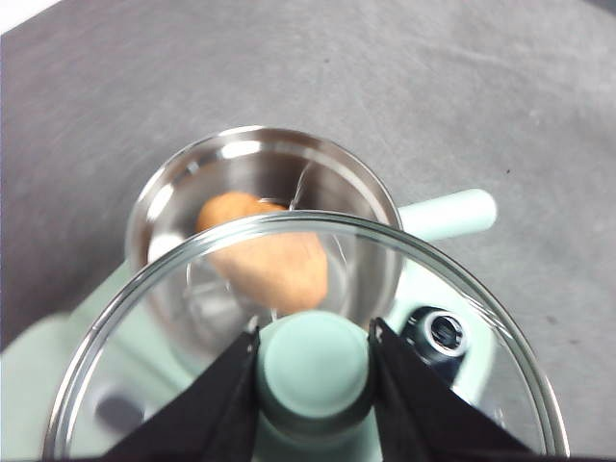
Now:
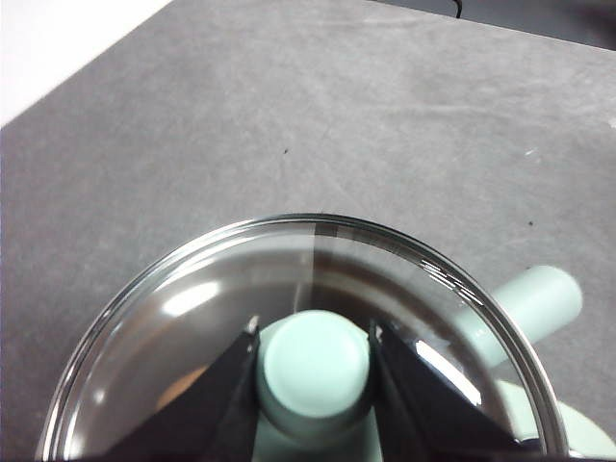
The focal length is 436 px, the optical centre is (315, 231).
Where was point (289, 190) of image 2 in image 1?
[320, 95]
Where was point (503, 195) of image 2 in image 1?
[495, 143]
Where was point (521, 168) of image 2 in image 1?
[520, 125]
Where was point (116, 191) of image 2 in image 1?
[181, 61]
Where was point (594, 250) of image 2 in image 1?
[550, 204]
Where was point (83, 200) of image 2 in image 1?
[154, 62]
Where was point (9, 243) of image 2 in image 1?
[93, 82]
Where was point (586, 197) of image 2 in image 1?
[564, 162]
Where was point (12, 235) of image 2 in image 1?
[96, 77]
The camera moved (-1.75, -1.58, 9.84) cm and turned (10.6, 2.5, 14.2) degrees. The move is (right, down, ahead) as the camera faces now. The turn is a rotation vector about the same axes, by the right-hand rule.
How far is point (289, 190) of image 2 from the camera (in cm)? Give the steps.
Same point in image 1: (320, 95)
Lens distortion: small
With the camera's turn undone = (320, 95) rotated by (-10.6, -2.5, -14.2) degrees = (279, 184)
Parallax in x = 279 - 289 = -10 px
Pixels from centre = 279 - 315 = -36 px
Depth = (focal length * move right - pixels from centre * move ahead) / parallax = (436 * (-1.75) - (-36) * 9.84) / (-10) = (-763 - (-354.24)) / (-10) = -408.76 / (-10) = 40.9 cm
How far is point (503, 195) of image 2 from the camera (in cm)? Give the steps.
Same point in image 1: (495, 143)
Lens distortion: small
With the camera's turn undone = (495, 143) rotated by (-10.6, -2.5, -14.2) degrees = (453, 188)
Parallax in x = 453 - 503 = -50 px
Pixels from centre = 453 - 315 = 138 px
Depth = (focal length * move right - pixels from centre * move ahead) / parallax = (436 * (-1.75) - 138 * 9.84) / (-50) = (-763 - 1357.92) / (-50) = -2120.92 / (-50) = 42.4 cm
